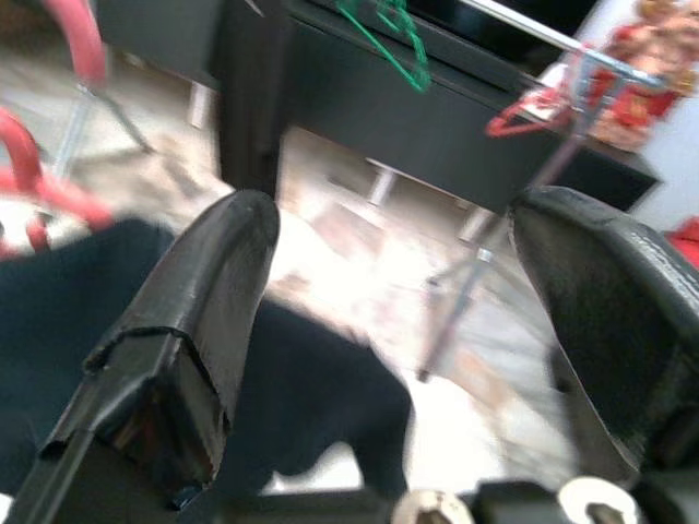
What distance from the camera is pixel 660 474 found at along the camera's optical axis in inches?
2.03

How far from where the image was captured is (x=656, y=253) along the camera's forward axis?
0.063m

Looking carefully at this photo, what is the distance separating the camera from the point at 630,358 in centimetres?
6.5

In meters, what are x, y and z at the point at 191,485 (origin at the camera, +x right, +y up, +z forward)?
(-0.023, -0.034, 0.065)

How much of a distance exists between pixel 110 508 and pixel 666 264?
8.0 centimetres

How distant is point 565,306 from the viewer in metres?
0.080

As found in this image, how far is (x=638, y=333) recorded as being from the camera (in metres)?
0.063

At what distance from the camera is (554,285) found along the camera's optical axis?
0.274 feet

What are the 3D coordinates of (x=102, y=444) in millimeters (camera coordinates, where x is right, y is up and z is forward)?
(-29, -23, 52)

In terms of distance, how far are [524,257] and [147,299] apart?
77 mm

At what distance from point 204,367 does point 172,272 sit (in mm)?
15

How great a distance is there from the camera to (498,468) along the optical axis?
106.3cm

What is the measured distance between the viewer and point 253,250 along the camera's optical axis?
8.3cm

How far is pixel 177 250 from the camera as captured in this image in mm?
71

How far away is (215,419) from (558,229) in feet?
0.219

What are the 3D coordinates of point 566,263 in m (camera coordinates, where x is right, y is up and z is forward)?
(0.039, -0.002, 0.079)

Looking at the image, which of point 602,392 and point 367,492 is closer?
point 367,492

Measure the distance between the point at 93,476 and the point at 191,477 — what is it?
0.016 metres

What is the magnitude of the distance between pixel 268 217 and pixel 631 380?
0.071 metres
